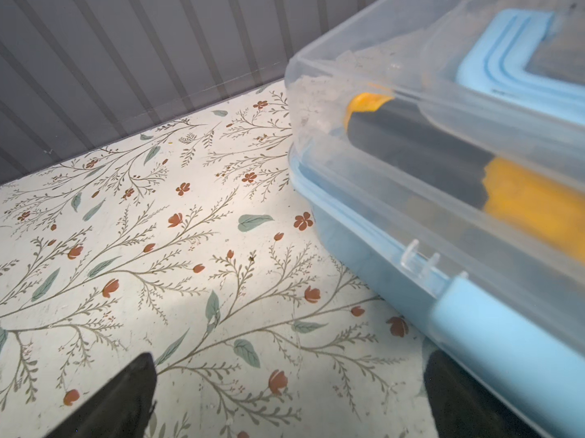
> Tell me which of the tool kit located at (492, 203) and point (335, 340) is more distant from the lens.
point (335, 340)
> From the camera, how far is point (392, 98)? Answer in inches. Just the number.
4.4
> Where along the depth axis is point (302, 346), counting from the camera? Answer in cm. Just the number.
17.3
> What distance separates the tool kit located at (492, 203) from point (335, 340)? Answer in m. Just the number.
0.116
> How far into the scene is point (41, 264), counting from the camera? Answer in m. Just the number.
0.271
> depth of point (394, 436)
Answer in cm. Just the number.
13.9
